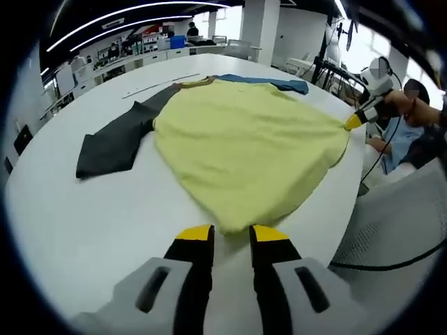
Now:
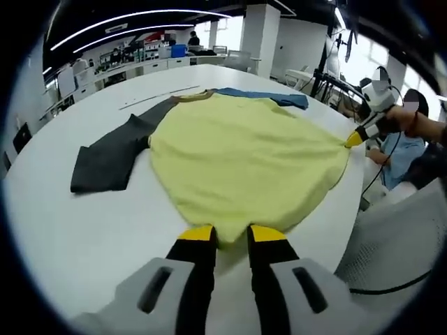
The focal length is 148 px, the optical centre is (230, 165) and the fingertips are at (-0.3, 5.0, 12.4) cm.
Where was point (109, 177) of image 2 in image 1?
[113, 161]
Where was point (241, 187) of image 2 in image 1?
[243, 162]
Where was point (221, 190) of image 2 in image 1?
[224, 165]
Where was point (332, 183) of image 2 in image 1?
[332, 162]
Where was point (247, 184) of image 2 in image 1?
[249, 160]
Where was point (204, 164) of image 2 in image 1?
[207, 141]
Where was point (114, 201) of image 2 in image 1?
[120, 182]
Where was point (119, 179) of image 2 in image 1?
[124, 159]
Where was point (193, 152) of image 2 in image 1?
[196, 132]
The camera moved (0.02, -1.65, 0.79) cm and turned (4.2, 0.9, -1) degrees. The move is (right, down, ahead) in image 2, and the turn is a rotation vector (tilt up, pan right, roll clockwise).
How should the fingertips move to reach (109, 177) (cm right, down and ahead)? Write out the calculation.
Match in image 1: (113, 161)
Lens distortion: too large to triangulate
Depth by eye: about 15.9 cm
Right of the camera: about -17.4 cm
Down from the camera: about 1.8 cm
Offset = (right, down, depth) - fingertips = (-17.4, 1.8, 15.9) - (-0.3, 5.0, 12.4) = (-17.1, -3.2, 3.5) cm
Is that point where the fingertips would close? no
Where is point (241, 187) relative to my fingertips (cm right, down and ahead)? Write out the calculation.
Match in image 1: (243, 162)
Lens distortion: small
Without the rotation = (243, 162) rotated by (-4.2, -0.9, 1) degrees = (241, 173)
Parallax in y = 173 - 187 = -14 px
Pixels from centre = 173 - 165 = 8 px
Depth = (focal length * move down - pixels from centre * move ahead) / parallax = (148 * (-1.65) - 8 * 0.79) / (-14) = (-244.2 - 6.32) / (-14) = -250.52 / (-14) = 17.9 cm
Right of the camera = (x - centre x) * depth / focal length = (241 - 230) * 17.9 / 148 = 1.3 cm
Down from the camera = (y - centre y) * depth / focal length = (187 - 165) * 17.9 / 148 = 2.7 cm
Offset = (right, down, depth) - fingertips = (1.3, 2.7, 17.9) - (-0.3, 5.0, 12.4) = (1.6, -2.3, 5.5) cm
Is that point where the fingertips would close? no
